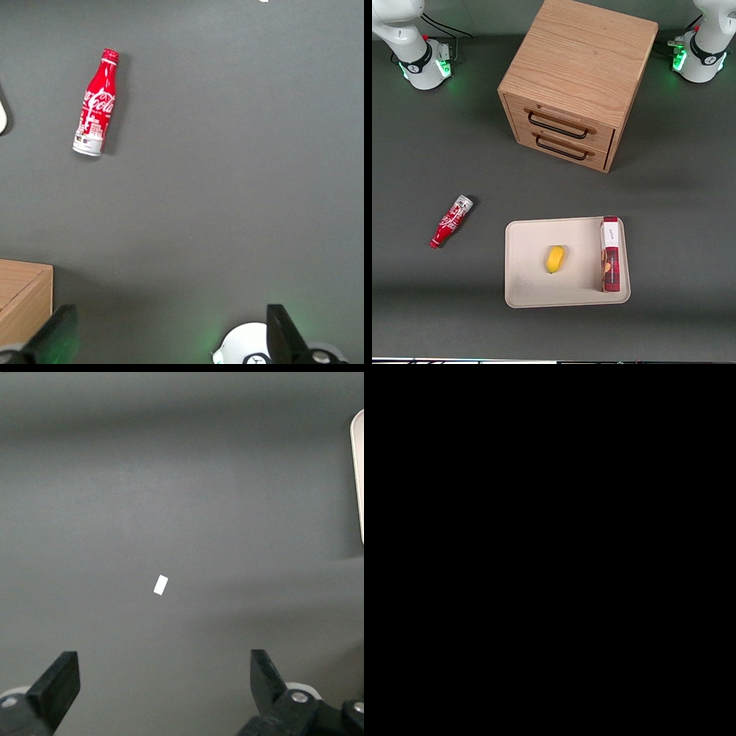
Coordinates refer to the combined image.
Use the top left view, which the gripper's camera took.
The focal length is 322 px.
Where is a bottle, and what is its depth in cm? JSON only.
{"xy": [95, 104], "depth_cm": 55.7}
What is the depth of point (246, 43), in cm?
58.4
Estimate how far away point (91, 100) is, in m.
0.555
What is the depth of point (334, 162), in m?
0.640
